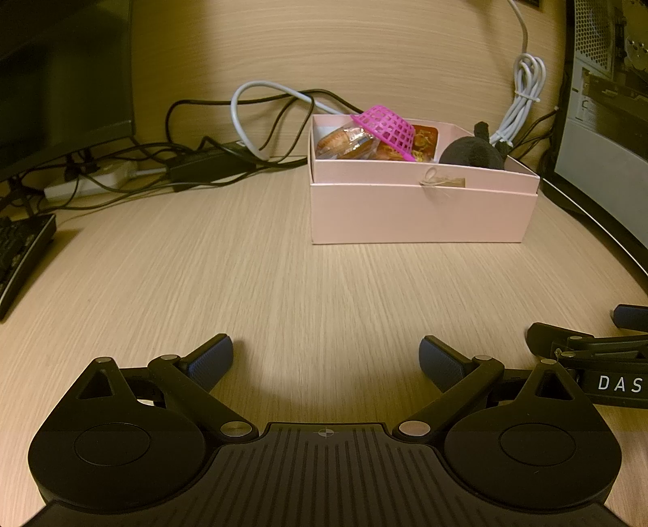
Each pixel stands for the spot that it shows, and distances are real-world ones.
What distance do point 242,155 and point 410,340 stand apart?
29.2 cm

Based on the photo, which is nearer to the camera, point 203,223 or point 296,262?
point 296,262

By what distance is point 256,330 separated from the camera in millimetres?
172

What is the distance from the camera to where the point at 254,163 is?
13.91 inches

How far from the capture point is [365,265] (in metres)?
0.220

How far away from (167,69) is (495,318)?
471mm

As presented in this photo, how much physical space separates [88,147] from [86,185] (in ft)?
0.457

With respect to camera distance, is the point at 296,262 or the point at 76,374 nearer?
the point at 76,374

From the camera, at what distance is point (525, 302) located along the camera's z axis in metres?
0.187

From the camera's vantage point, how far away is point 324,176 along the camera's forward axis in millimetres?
206

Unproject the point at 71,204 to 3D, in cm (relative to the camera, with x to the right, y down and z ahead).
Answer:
(-36.9, -9.1, 32.6)

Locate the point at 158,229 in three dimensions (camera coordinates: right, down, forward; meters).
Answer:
(-0.158, -0.036, 0.262)

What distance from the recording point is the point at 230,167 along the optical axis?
0.350 m

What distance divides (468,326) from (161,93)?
1.499 feet

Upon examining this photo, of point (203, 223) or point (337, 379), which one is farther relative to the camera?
point (203, 223)

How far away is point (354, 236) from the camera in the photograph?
0.238m

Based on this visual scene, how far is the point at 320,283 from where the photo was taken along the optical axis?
8.06 inches

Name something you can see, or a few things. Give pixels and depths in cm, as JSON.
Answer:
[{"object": "pink box", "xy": [420, 211], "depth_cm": 22.3}, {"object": "wooden desk", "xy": [284, 276], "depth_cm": 21.1}]
